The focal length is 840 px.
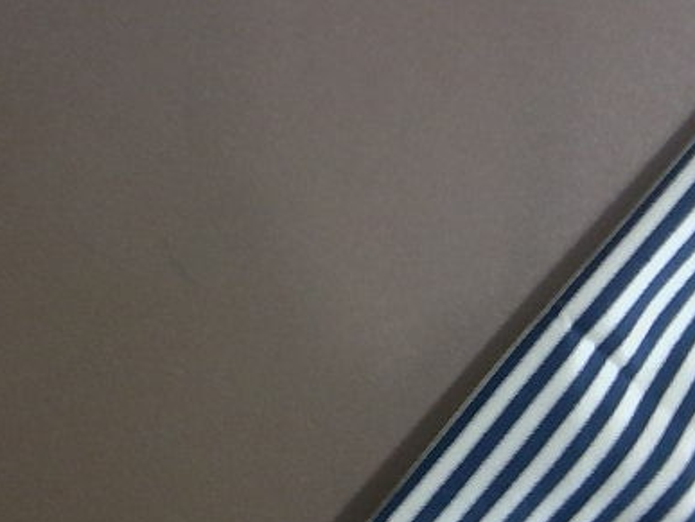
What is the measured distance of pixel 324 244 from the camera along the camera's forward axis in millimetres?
160

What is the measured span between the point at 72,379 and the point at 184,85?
2.34 inches

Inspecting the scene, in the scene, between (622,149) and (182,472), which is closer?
(182,472)

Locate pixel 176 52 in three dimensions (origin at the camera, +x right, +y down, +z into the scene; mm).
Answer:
(-33, -40, 160)

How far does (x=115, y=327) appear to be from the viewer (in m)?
0.15

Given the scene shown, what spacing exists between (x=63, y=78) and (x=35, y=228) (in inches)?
1.15

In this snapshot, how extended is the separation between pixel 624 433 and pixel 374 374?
49 millimetres

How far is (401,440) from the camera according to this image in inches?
6.25

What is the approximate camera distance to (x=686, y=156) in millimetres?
175

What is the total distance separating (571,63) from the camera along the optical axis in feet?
0.57

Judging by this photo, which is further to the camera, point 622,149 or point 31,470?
point 622,149

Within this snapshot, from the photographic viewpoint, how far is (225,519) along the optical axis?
0.498 ft

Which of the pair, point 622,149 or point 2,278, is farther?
point 622,149

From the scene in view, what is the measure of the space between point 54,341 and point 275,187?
0.05 meters

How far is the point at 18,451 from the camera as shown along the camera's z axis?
147 mm

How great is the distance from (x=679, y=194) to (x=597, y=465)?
2.21 inches

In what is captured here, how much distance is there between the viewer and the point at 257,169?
0.524ft

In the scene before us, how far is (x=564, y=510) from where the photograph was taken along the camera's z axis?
6.35 inches

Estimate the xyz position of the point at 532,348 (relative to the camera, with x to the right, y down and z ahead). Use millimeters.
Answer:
(36, 17, 165)

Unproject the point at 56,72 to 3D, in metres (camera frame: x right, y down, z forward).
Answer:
(-0.055, -0.036, 0.155)
